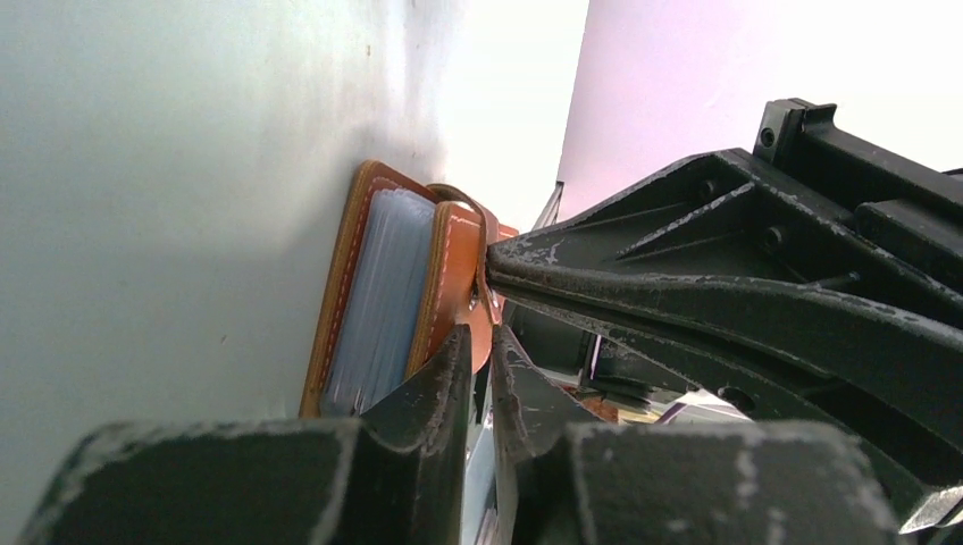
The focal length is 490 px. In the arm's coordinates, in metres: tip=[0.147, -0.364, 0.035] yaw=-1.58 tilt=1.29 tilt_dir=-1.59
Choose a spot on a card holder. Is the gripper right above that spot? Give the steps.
Card holder: at (450, 307)
Where the gripper would land: (478, 332)
Gap right in the image ~ -0.008 m
Gap up in the image ~ 0.022 m
Image right, in the arm's axes = (cos(yaw), sin(yaw)) = (cos(-1.58), sin(-1.58)) = (-0.009, -1.000)
Image up, in the arm's axes = (-sin(yaw), cos(yaw)) = (1.000, -0.009)
Move = gap right * image right + gap up * image up = -0.008 * (-0.009, -1.000) + 0.022 * (1.000, -0.009) = (0.022, 0.008) m
New position = tip + move = (0.147, -0.364) + (0.022, 0.008) = (0.169, -0.356) m
Distance to move = sqrt(0.022**2 + 0.008**2) = 0.023 m
Lined up (within 0.02 m)? 0.023 >= 0.02, so no
